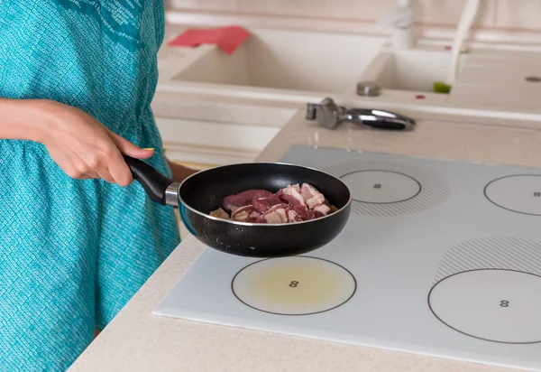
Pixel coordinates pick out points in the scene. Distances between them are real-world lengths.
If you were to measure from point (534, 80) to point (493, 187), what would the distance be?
0.60 meters

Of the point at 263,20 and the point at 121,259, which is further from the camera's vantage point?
the point at 263,20

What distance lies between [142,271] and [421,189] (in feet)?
1.35

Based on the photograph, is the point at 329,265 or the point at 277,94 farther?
the point at 277,94

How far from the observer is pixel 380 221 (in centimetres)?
92

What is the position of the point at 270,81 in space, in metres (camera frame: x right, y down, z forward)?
(0.00, -0.27, 1.91)

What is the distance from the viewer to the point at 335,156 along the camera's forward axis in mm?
1131

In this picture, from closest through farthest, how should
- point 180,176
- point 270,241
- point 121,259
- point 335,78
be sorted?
point 270,241, point 121,259, point 180,176, point 335,78

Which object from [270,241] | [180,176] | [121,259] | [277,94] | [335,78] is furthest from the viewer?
[335,78]

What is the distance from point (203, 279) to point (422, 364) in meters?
0.26

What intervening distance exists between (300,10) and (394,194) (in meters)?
0.98

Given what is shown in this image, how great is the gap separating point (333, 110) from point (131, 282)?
450mm

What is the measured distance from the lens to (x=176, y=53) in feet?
5.64

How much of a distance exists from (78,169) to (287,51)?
3.92 ft

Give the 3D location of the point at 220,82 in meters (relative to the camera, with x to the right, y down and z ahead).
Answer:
(-0.12, -0.25, 1.79)

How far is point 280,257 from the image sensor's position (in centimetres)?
80

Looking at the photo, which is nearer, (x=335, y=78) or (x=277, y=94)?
(x=277, y=94)

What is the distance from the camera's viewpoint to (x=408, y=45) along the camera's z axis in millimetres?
1704

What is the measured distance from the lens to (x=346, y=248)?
0.85 meters

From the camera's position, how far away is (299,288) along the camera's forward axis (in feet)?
2.52

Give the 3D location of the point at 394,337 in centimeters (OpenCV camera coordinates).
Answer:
(12, 14, 68)

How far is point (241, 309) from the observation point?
73 centimetres

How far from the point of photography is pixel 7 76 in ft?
2.81
